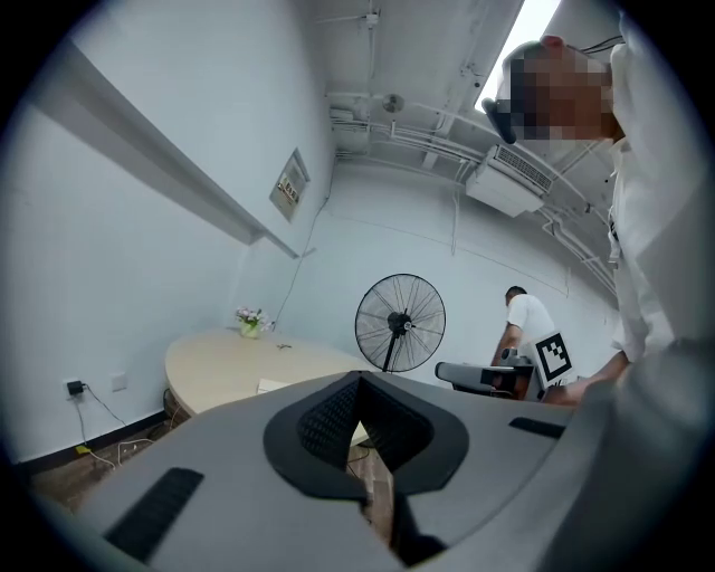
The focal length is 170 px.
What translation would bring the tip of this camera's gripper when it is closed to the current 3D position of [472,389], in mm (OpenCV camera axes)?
(147, 86, 72)

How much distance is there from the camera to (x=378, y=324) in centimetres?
135.8

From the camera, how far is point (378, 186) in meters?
2.141

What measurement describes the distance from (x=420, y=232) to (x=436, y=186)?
84.0 cm

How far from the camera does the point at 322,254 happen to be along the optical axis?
6.752 ft

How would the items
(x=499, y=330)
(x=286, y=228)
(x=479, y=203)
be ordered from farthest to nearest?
(x=479, y=203) → (x=499, y=330) → (x=286, y=228)

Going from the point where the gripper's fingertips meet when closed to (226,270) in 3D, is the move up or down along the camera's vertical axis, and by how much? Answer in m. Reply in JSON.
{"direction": "up", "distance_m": 0.178}

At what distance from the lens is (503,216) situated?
1.997 metres

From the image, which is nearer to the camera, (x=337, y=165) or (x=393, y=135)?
(x=393, y=135)

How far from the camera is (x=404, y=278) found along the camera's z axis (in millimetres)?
1333

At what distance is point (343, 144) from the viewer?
192.9cm

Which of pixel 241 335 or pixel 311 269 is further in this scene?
pixel 311 269

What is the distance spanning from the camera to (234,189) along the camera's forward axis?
2.533ft

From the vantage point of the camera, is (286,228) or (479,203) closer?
(286,228)

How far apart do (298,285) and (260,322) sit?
117.5 centimetres

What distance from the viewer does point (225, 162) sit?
636mm

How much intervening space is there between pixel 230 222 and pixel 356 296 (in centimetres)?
145.4

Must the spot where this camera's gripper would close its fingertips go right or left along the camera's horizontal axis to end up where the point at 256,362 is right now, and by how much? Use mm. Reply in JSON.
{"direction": "left", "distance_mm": 434}

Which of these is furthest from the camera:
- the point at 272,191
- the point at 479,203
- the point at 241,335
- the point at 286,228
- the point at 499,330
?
the point at 479,203

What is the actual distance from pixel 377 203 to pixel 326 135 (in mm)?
1069

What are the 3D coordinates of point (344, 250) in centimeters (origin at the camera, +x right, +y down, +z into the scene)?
(-16.1, -45.4, 205.4)

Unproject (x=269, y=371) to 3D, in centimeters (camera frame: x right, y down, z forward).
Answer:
(-34.6, 33.3, 57.9)

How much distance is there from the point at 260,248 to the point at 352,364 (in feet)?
3.870

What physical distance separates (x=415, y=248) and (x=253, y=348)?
6.418 feet

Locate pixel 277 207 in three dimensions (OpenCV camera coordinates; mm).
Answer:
(-695, -697, 1301)

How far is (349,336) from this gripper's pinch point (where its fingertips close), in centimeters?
190.0

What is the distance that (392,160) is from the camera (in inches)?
82.69
